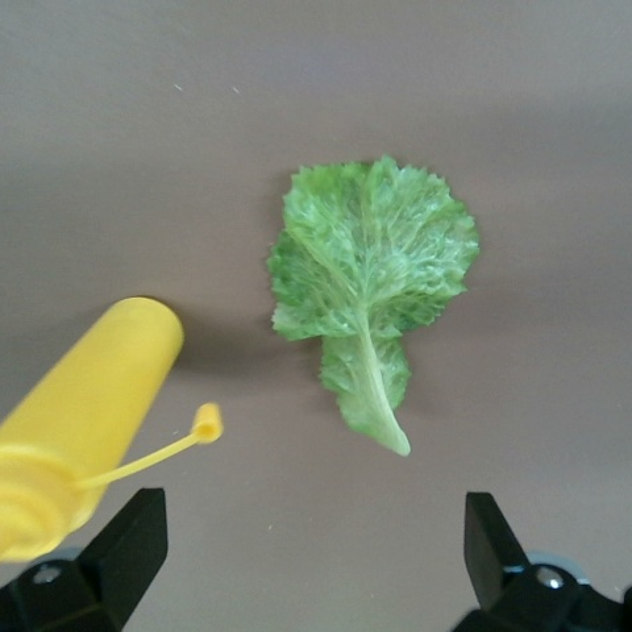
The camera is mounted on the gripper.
The lettuce stays put while the yellow bottle is moved to it. Is that move closer to the camera or farther from the camera?
=> farther
Would you say the lettuce is to the right of my fingertips? (yes/no)
=> yes
To put the lettuce at the yellow bottle, which way in the frame must it move? Answer with up or down.
=> down
Looking at this image, is the lettuce placed to the right or the left of the yellow bottle?
=> right
